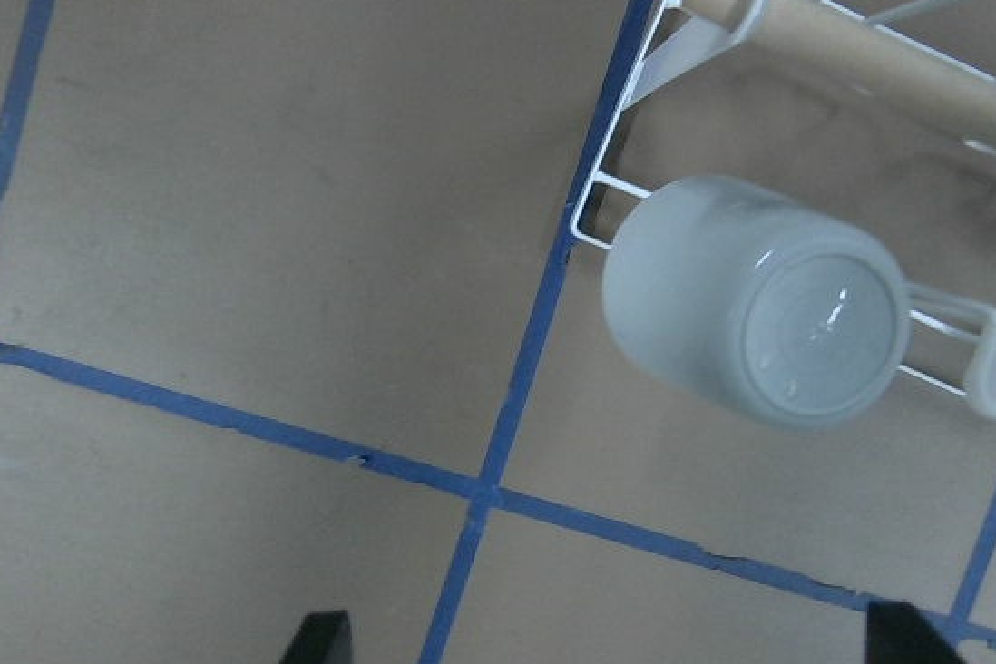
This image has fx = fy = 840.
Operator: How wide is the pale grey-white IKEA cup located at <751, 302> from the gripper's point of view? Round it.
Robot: 0.06 meters
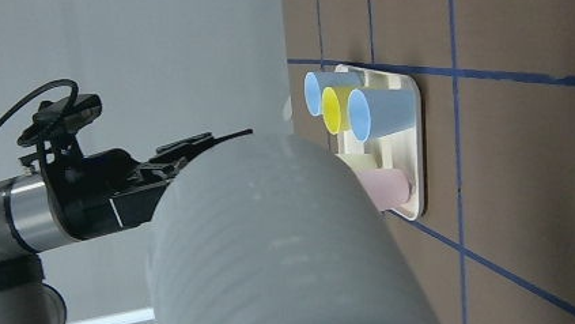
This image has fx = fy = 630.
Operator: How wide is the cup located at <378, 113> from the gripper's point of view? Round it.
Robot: 0.06 meters
